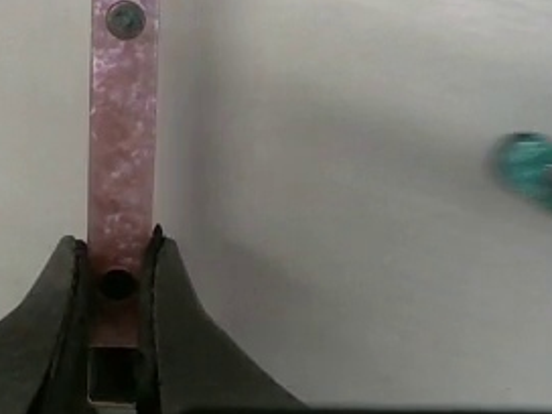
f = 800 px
1. the depth at the surface at (471,266)?
1) 4.2 inches
2) 7.6 inches
2
2. the depth at the surface at (216,388)?
1) 1.0 inches
2) 1.8 inches
3) 3.2 inches
4) 5.8 inches
3
3. the depth at the surface at (96,205)?
1) 2.9 inches
2) 5.2 inches
2
